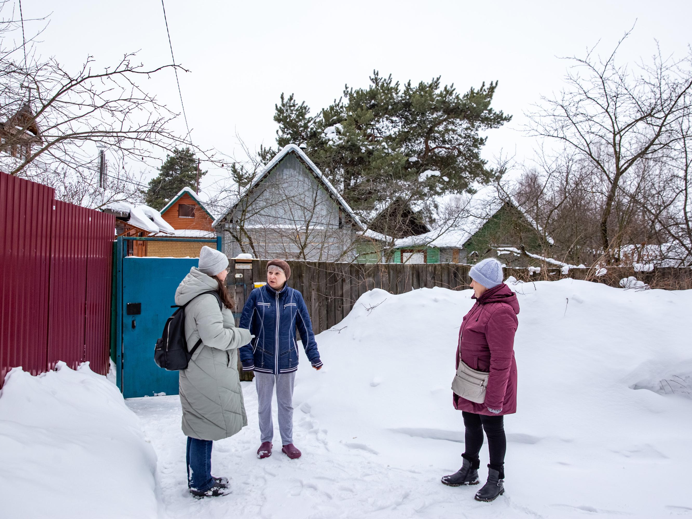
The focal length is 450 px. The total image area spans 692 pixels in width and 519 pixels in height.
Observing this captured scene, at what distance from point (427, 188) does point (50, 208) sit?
16.2m

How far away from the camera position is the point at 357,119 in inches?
804

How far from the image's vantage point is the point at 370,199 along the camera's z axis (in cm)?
1309

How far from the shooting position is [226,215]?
1167 cm

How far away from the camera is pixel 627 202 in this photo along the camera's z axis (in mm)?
8061

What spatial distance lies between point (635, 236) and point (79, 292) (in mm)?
8368

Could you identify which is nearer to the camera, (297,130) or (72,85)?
(72,85)

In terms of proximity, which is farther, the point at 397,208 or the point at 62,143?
the point at 397,208

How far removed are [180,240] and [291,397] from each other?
2536 mm

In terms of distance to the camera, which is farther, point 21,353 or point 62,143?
point 62,143

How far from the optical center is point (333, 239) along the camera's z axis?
14.6 meters

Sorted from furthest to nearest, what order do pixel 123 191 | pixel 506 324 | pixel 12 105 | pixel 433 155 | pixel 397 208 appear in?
pixel 433 155 → pixel 397 208 → pixel 123 191 → pixel 12 105 → pixel 506 324

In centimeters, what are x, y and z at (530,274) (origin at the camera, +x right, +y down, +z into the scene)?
(286, 23, 686)

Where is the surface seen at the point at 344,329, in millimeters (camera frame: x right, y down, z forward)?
(-24, 1039, 6674)

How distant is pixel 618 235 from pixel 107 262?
7429 mm

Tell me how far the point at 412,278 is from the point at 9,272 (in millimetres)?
5591

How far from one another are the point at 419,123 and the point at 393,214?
9897 mm

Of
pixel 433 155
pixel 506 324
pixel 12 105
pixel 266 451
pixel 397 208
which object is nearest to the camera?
pixel 506 324

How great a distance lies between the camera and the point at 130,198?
9.42 m

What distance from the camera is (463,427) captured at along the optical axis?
14.0 feet

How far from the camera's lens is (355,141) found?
1974 centimetres

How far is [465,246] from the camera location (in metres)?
26.4

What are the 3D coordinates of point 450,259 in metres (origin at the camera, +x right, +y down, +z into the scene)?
(6.42, -0.03, 27.39)
